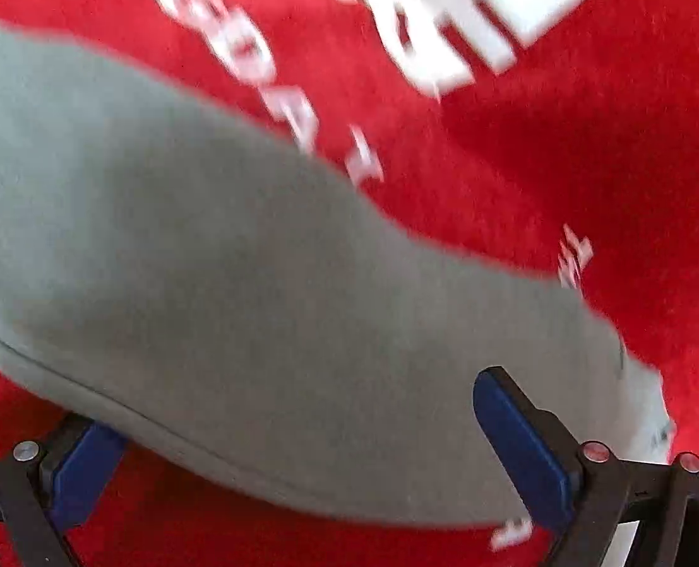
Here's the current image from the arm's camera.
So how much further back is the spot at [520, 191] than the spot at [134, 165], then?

7.1 inches

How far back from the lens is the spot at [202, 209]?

4.3 inches

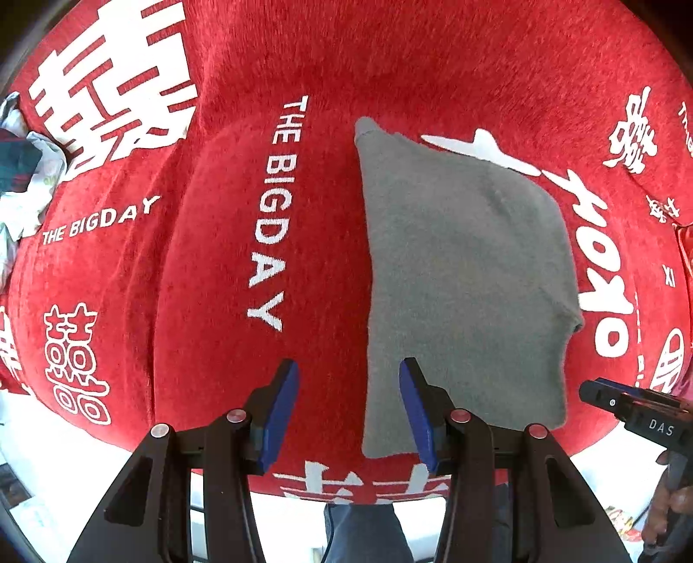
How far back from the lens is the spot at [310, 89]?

10.7 inches

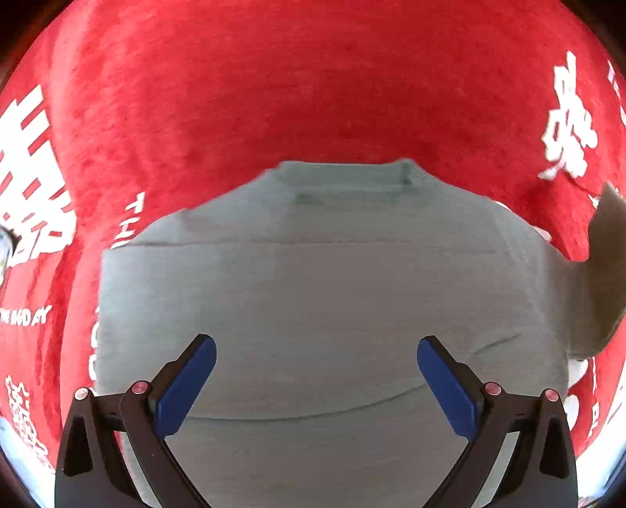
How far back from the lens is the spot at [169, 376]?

2.8 inches

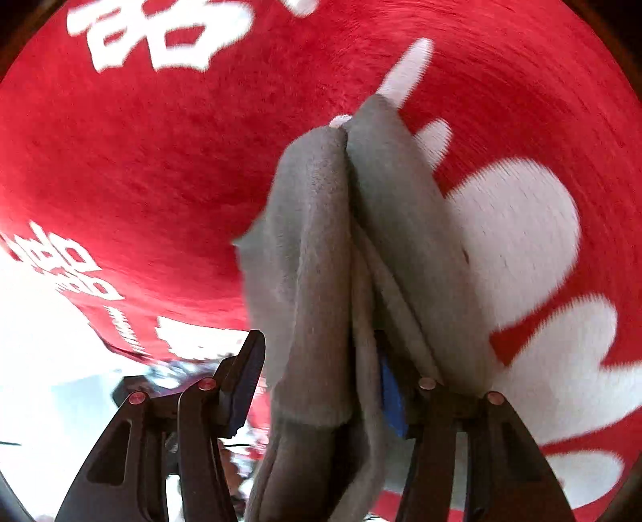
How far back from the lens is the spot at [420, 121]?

4.0 inches

